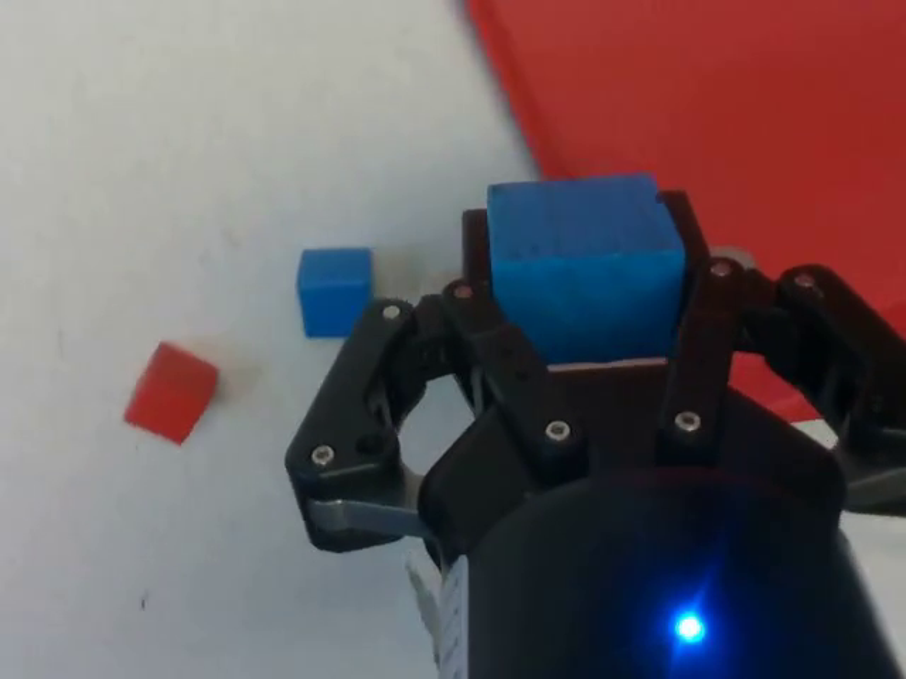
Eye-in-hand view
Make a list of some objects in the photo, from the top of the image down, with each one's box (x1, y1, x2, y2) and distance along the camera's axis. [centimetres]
1. red tray: [469, 0, 906, 419]; 35.4 cm
2. red cube: [125, 342, 218, 444]; 38.5 cm

